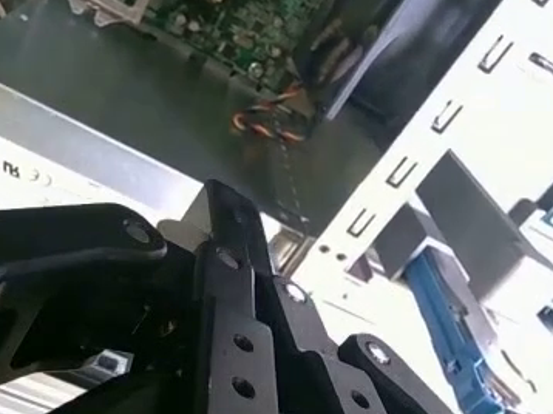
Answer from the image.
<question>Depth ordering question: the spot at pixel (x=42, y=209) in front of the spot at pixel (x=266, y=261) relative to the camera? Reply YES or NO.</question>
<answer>YES</answer>
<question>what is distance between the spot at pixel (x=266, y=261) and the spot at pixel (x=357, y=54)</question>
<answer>10.6 cm</answer>
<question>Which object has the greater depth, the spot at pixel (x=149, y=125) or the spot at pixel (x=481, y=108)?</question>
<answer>The spot at pixel (x=149, y=125)</answer>
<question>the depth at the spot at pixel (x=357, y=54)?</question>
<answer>21.2 cm</answer>
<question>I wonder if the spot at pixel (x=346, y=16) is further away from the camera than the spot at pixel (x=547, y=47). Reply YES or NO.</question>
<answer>NO</answer>
